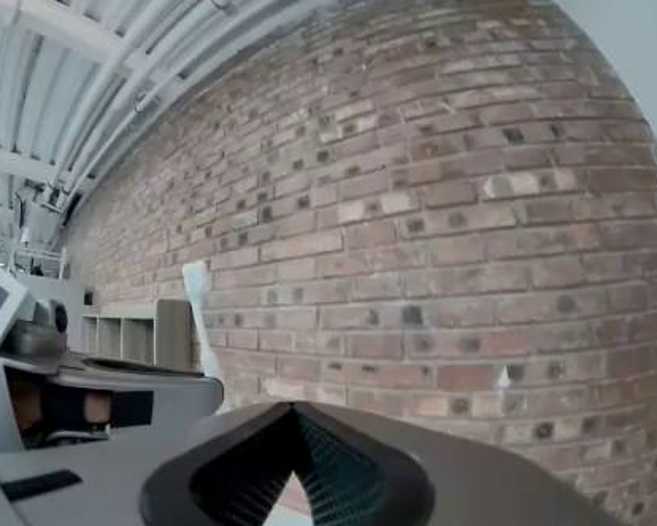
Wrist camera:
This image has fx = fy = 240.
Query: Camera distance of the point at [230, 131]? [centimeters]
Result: ~82.2cm
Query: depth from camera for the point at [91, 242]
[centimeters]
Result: ~141.5cm
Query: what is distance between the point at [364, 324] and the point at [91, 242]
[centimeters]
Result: ~222.4cm
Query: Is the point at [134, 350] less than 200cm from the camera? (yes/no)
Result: Yes
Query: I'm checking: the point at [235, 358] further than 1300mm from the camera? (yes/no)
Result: No
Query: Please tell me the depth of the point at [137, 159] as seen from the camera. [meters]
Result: ~1.230m
